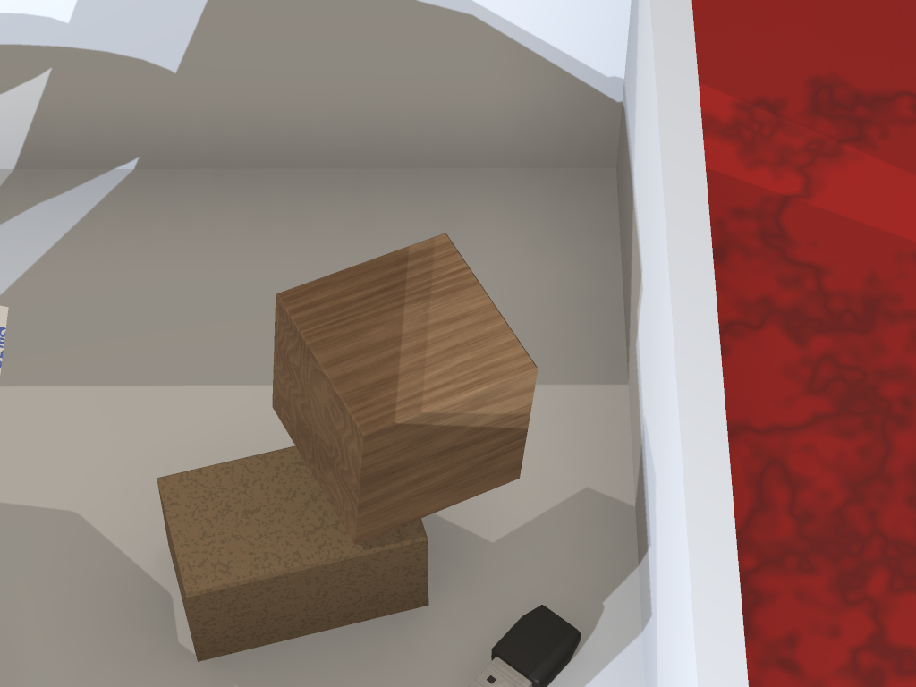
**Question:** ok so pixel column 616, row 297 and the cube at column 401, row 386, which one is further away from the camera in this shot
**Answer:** pixel column 616, row 297

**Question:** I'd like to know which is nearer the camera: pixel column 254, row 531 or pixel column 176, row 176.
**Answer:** pixel column 254, row 531

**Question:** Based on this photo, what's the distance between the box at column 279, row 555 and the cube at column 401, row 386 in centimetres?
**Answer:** 6.0 cm

